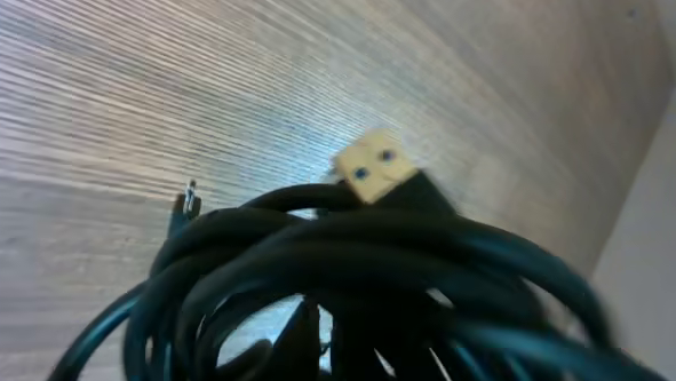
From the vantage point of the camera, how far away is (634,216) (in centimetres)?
69.2

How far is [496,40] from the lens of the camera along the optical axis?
12.13 inches

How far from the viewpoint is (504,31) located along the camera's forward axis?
0.312 meters

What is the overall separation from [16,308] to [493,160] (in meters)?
0.364

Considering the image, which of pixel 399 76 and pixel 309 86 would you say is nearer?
pixel 309 86

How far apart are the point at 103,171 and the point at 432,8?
224mm

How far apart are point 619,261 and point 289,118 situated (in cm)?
75.5

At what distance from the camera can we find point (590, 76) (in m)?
0.441

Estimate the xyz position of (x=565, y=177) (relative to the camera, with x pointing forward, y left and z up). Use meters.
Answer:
(0.490, -0.298, 0.016)

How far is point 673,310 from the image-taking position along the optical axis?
636 mm

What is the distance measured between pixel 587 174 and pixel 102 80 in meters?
0.599

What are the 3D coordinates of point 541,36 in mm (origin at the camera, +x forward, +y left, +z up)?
(350, -191, 145)

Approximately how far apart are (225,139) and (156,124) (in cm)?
3.4

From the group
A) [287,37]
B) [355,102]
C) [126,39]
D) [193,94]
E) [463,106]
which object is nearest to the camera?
[126,39]

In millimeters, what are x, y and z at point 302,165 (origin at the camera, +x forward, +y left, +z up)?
(225, 22, 15)

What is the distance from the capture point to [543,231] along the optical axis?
49.8cm

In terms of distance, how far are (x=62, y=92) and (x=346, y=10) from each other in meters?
0.147

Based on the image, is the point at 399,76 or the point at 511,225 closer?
the point at 399,76

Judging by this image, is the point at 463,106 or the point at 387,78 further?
the point at 463,106

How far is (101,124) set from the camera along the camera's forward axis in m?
0.153

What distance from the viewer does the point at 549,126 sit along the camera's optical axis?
0.415 m

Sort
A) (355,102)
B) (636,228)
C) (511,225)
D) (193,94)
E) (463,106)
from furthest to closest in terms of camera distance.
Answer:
(636,228)
(511,225)
(463,106)
(355,102)
(193,94)

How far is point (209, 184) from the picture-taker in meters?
0.192
